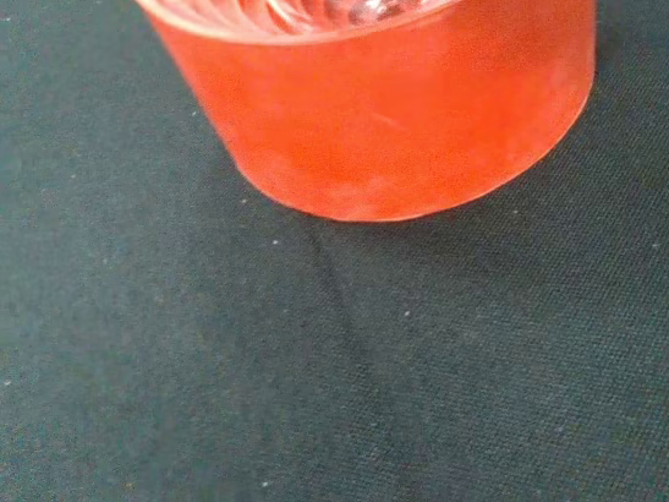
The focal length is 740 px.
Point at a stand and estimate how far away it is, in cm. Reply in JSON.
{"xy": [391, 123], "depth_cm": 13.4}
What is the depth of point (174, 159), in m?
0.184
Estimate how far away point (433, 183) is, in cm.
14.8
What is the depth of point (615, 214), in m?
0.146
